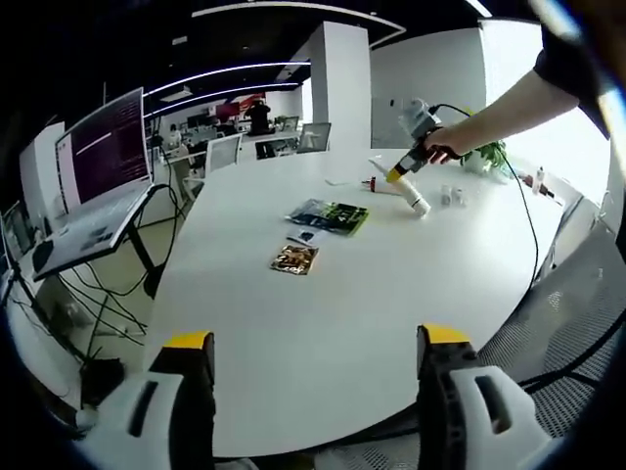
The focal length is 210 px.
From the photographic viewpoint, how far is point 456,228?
386 millimetres

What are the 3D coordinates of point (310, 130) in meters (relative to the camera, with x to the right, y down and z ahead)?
(-0.073, -1.195, 2.155)

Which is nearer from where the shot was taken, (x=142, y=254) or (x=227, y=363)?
(x=227, y=363)

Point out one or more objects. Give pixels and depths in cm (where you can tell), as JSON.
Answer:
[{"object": "dark sleeve", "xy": [565, 67]}, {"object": "red collar", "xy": [373, 184], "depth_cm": 55.7}, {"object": "stand", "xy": [139, 243], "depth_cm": 47.0}]

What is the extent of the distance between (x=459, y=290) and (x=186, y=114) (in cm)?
595.7

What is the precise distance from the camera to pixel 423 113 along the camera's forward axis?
0.306 metres

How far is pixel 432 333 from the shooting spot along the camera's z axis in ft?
0.280

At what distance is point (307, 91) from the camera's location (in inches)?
173.67

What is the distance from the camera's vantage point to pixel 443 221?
413 mm

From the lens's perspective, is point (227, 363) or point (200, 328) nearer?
point (227, 363)

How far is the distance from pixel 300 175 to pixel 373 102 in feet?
12.012

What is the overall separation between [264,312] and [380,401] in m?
0.176

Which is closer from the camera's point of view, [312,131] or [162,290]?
[162,290]

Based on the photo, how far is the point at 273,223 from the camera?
43.9 centimetres

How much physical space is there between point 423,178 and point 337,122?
2.433 m

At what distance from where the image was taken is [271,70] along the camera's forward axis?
4063 millimetres

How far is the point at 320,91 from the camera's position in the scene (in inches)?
101.01

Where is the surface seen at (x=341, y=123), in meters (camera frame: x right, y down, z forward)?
(0.363, -1.621, 2.689)
